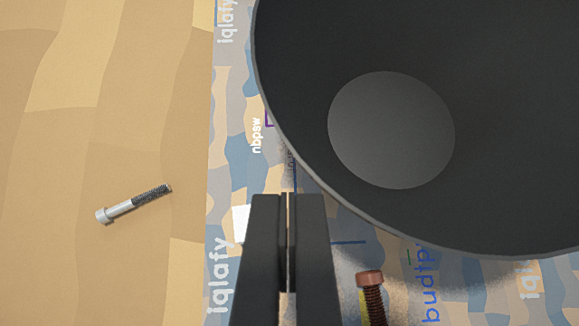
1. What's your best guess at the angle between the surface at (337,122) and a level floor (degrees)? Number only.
0
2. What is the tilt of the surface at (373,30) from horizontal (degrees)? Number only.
59
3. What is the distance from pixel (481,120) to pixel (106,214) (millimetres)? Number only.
239
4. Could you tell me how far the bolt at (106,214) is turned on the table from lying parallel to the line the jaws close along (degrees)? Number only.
26
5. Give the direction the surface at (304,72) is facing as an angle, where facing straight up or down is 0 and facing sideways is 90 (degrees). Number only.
61
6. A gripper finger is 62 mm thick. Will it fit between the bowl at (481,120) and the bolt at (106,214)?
Yes.
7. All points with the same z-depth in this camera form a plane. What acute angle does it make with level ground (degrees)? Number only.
18
